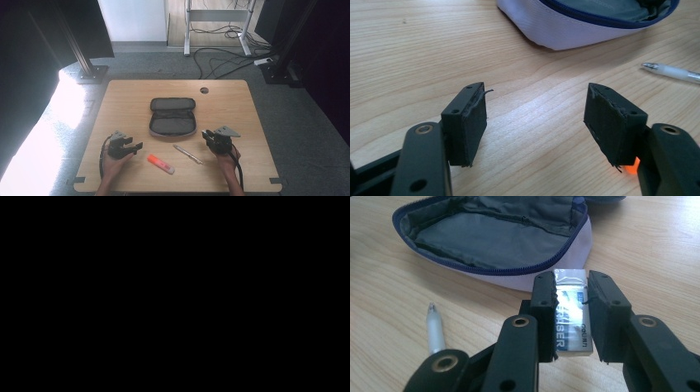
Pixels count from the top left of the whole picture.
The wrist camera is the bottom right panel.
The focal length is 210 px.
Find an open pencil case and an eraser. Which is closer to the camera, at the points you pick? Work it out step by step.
Open pencil case: at (495, 233), depth ≈ 25.6 cm
Eraser: at (571, 314), depth ≈ 9.2 cm
Depths: 9.2 < 25.6
Answer: eraser
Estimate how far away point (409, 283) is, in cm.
22.3
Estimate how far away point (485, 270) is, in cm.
16.6
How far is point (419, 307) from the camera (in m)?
0.20
